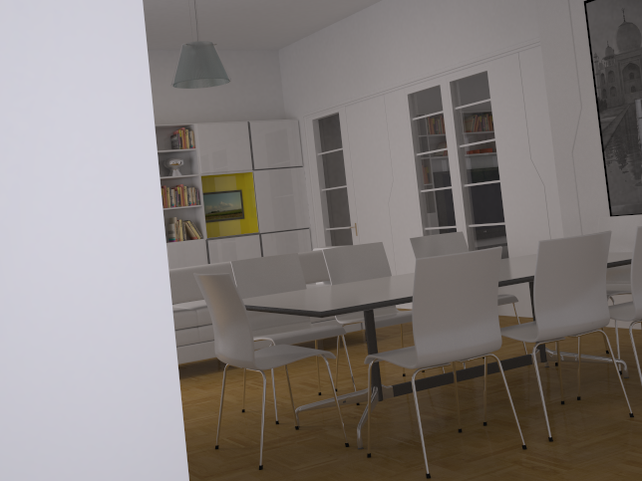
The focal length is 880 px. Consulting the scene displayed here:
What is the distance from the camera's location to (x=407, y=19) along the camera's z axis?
9.44 m

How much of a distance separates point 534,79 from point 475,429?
14.0 feet

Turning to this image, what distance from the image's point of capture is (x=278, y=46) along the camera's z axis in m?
11.9

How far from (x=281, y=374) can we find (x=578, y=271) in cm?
301

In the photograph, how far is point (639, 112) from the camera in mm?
6673

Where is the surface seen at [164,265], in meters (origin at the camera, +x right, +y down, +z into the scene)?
(-0.23, 0.04, 1.33)

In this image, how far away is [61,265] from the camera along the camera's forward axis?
4.13ft

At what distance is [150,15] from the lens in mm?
9422

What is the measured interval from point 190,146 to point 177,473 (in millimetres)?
10037

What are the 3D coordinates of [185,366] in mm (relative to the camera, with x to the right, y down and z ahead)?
(-1141, 1063, 7600)

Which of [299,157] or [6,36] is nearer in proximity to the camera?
[6,36]

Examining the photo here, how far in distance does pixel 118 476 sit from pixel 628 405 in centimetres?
364

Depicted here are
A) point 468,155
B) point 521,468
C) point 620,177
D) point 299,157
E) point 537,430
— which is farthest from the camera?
point 299,157

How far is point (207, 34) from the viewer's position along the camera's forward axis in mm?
10658

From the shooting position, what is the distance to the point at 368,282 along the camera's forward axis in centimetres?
535

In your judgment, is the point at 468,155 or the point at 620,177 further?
the point at 468,155

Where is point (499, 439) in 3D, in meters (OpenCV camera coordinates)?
(0.85, 0.95, 4.29)

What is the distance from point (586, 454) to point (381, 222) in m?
6.55

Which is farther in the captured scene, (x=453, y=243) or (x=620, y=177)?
(x=620, y=177)

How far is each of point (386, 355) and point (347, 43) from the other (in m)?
7.03

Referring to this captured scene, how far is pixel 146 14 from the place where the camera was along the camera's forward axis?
9.36 metres

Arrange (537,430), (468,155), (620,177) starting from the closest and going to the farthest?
(537,430) < (620,177) < (468,155)

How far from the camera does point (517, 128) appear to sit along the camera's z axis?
320 inches
